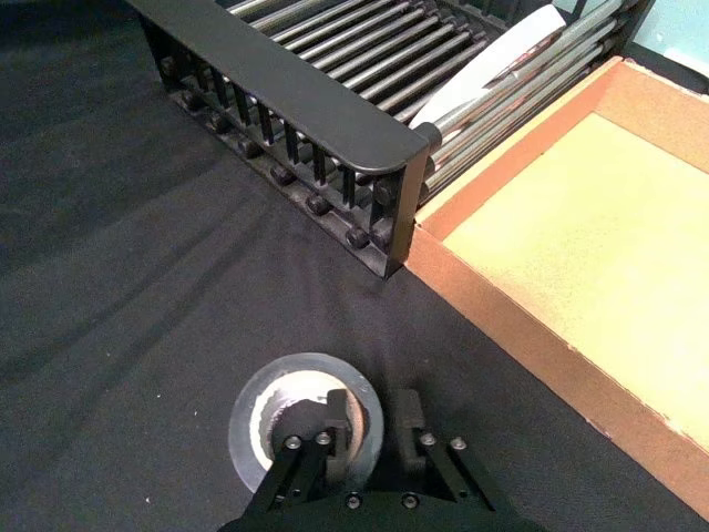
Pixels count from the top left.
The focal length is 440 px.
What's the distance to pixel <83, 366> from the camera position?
Roughly 20.3 cm.
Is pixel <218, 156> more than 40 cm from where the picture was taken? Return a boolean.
False
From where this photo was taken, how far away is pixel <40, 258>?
23.5 cm or so.
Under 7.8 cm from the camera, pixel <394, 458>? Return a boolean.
False
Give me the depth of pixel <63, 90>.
The camera is 31.4 cm from pixel <63, 90>.
